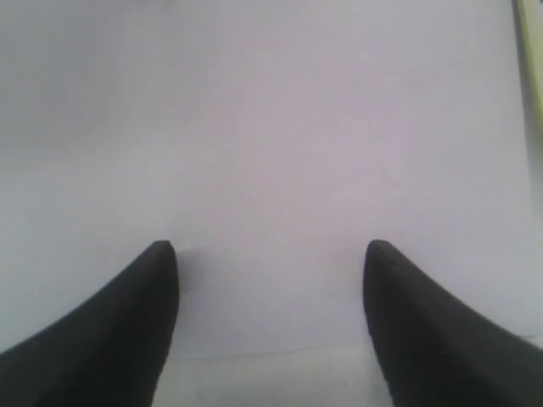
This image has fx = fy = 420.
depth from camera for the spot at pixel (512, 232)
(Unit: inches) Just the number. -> 5.4
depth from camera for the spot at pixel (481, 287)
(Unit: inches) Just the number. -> 5.3
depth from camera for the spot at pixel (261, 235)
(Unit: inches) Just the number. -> 5.4
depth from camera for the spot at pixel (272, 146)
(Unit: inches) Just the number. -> 5.6
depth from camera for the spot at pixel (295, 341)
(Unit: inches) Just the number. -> 5.3
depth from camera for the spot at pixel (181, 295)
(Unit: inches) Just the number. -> 5.3
